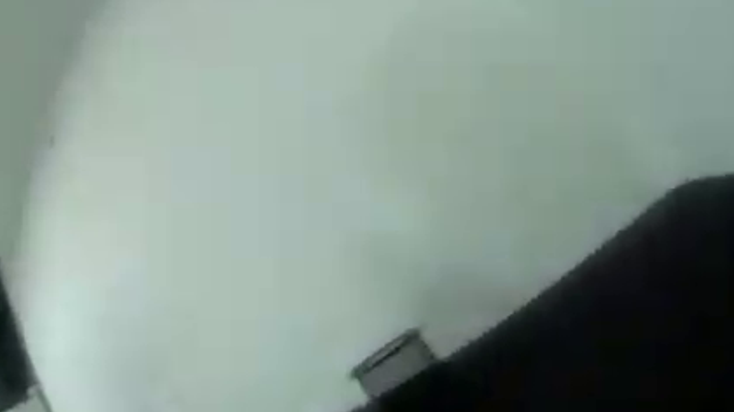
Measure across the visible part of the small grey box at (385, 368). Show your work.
Physical size ≈ 7.8 cm
Endpoints: (360, 385), (427, 342)
Size in the image = √((427 − 360)² + (385 − 342)²) = 80 px
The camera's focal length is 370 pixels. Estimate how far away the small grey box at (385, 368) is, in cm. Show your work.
Distance = focal length × physical size ÷ size in the image = 370 × 7.8 ÷ 80 = 36.1 cm
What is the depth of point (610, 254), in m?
0.395
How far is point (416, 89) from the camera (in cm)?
55.9
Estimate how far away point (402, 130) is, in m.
0.583
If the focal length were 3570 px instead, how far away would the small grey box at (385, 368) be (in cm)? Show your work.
Distance = focal length × physical size ÷ size in the image = 3570 × 7.8 ÷ 80 = 348.1 cm
